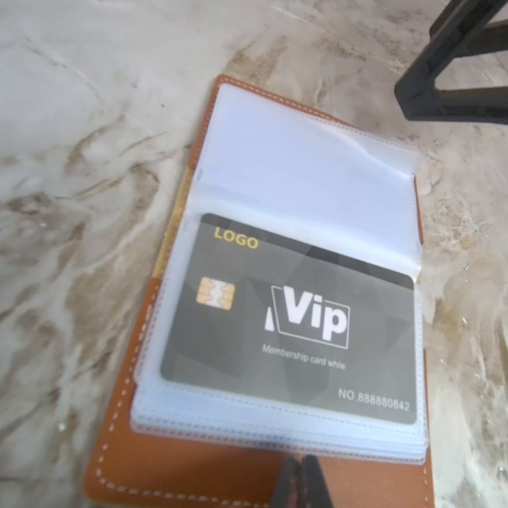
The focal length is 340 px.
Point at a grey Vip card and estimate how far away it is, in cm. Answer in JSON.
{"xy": [293, 323], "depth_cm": 11.3}
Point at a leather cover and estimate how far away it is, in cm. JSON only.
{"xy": [177, 475], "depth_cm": 9.1}
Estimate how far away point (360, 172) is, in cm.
15.8
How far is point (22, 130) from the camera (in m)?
0.12
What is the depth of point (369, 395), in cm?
11.4
